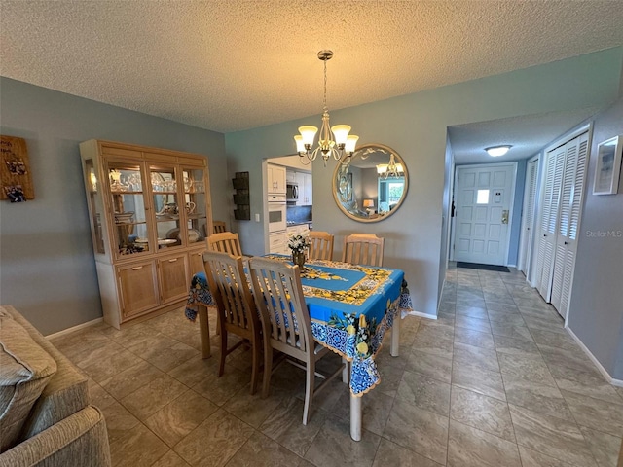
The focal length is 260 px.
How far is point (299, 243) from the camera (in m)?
2.20
